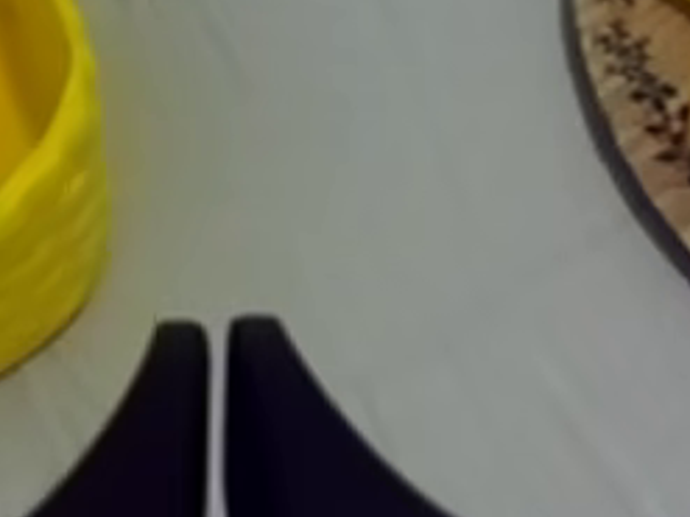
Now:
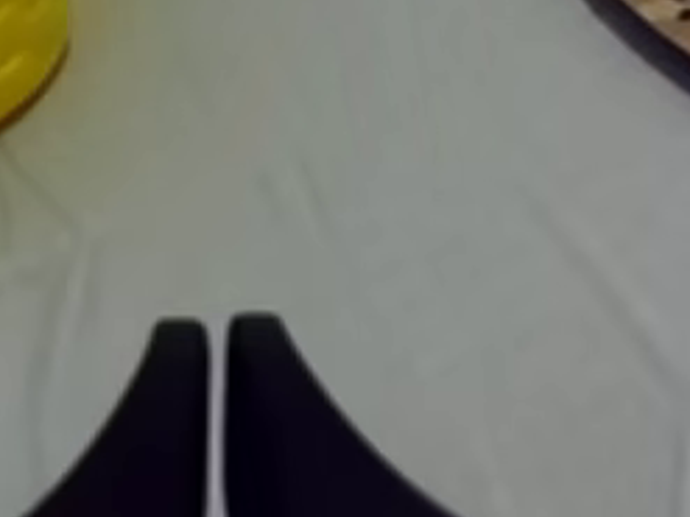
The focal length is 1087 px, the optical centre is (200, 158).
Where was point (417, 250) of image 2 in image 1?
[480, 489]
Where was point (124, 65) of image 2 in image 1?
[168, 258]
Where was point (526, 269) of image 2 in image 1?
[576, 509]
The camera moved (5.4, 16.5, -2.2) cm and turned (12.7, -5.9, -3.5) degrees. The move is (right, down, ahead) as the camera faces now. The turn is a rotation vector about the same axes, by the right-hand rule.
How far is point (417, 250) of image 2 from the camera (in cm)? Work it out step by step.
Same point in image 1: (480, 489)
Lens distortion: too large to triangulate
Estimated depth ≈ 32.6 cm
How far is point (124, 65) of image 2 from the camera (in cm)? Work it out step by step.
Same point in image 1: (168, 258)
Lens distortion: small
With the camera's turn undone = (168, 258) rotated by (-12.7, 5.9, 3.5) degrees = (268, 512)
Disparity in y = 512 − 65 = 447 px
Pixels from centre = 512 − 158 = 354 px
Depth = (focal length × move down − pixels from centre × move ahead) / disparity = (1087 × 16.5 − 354 × (-2.2)) / 447 = (17935.5 − (-778.8)) / 447 = 18714.3 / 447 = 41.9 cm
